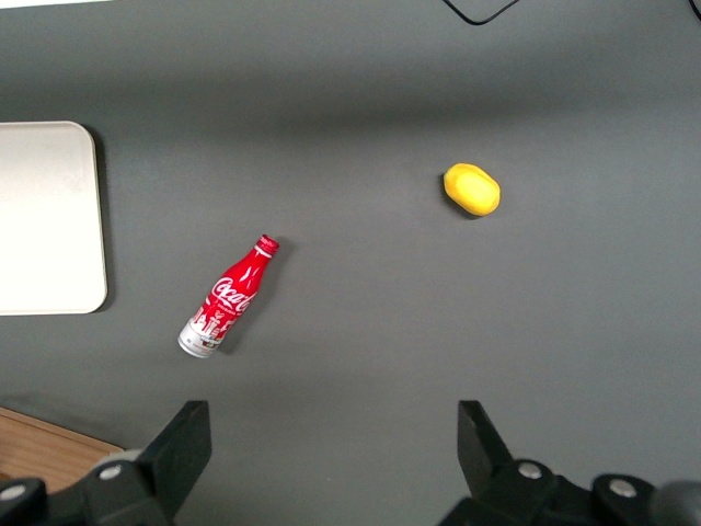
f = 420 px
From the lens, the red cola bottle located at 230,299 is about 561 millimetres away.
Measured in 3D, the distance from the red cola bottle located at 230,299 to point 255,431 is 212 millimetres.
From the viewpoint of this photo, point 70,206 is 594 millimetres away.
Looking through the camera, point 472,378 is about 619 millimetres away.
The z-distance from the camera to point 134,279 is 605 millimetres.
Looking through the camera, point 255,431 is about 624 millimetres away.
